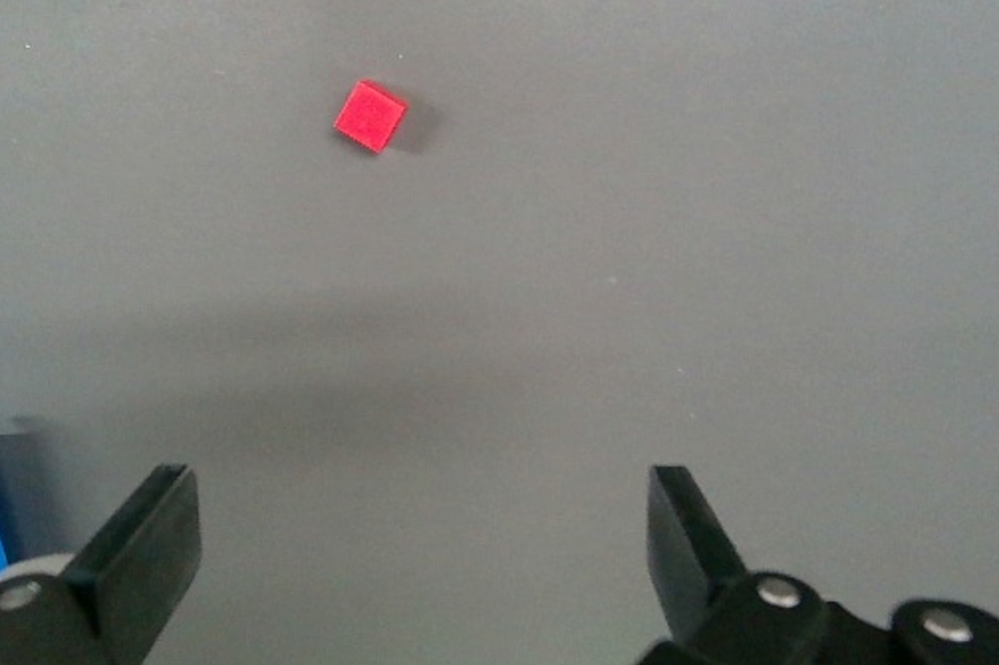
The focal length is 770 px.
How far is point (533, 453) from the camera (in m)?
0.585
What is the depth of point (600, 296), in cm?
56.1
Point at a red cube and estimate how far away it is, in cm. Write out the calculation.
Pixel: (370, 116)
Opposite edges: (356, 139), (385, 90)
Size in pixels = √((385 − 356)² + (139 − 90)²) = 57 px
Real size ≈ 3.8 cm
Distance from the camera = focal length × real size ÷ size in pixels = 770 × 3.8 ÷ 57 = 51.3 cm
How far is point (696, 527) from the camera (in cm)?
12.3
